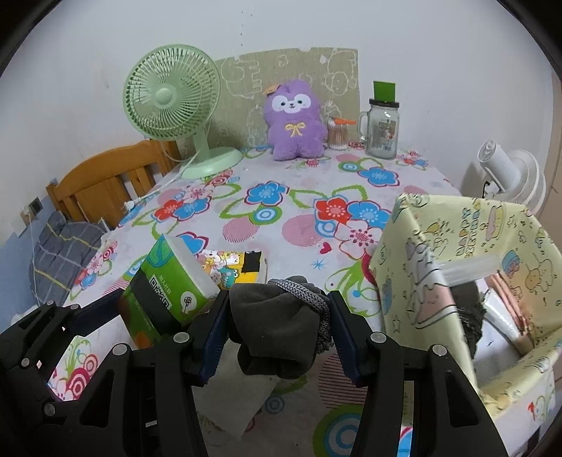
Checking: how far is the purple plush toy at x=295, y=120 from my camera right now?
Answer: 42.7 cm
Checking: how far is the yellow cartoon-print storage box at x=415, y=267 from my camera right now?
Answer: 10.9 cm
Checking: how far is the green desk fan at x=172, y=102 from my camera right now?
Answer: 31.4 cm
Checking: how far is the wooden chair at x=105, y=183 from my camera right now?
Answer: 64.4 cm
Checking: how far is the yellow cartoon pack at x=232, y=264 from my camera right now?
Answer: 21.8 cm
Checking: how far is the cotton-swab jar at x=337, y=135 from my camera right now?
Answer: 47.8 cm
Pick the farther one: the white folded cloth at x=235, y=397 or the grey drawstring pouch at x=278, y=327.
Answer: the white folded cloth
